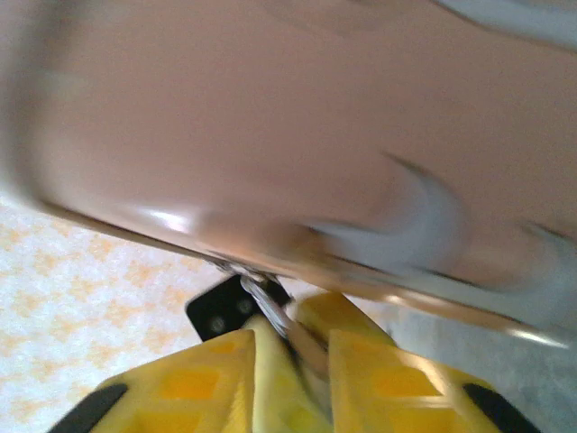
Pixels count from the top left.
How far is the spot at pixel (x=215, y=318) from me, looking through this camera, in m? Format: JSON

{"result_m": 0.197}

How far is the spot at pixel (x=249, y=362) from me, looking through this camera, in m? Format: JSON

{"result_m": 0.081}

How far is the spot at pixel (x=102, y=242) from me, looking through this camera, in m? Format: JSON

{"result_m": 0.733}

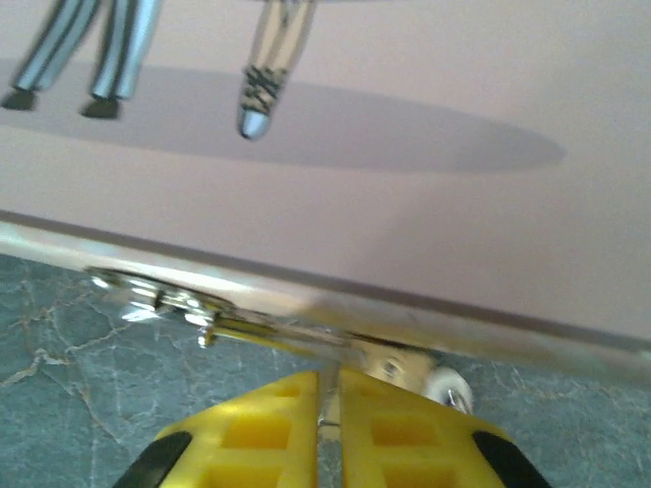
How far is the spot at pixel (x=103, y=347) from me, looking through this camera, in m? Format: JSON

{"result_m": 0.138}

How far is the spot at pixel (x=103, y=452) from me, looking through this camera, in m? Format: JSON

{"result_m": 0.128}

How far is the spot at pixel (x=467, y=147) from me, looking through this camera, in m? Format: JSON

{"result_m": 0.069}

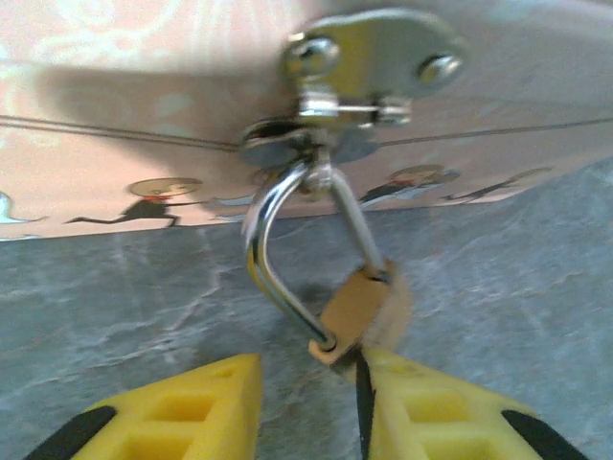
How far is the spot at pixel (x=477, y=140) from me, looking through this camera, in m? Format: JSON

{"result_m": 0.072}

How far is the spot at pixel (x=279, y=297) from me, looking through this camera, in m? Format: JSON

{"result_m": 0.070}

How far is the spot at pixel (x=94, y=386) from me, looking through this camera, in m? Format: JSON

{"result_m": 0.086}

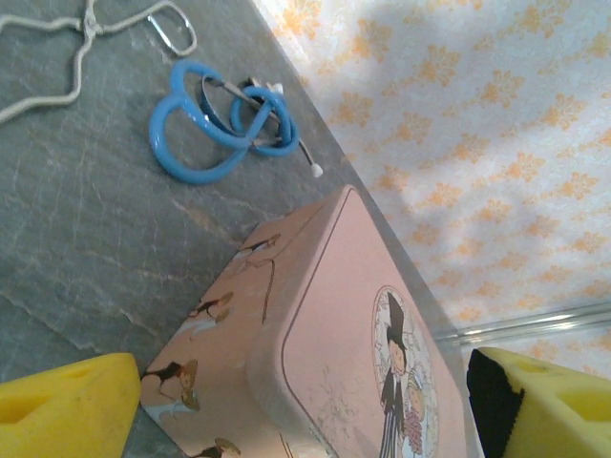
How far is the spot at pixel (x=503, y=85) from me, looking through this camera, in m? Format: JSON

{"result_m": 0.498}

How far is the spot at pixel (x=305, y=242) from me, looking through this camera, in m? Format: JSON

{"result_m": 0.215}

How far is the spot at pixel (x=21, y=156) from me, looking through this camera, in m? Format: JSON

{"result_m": 0.167}

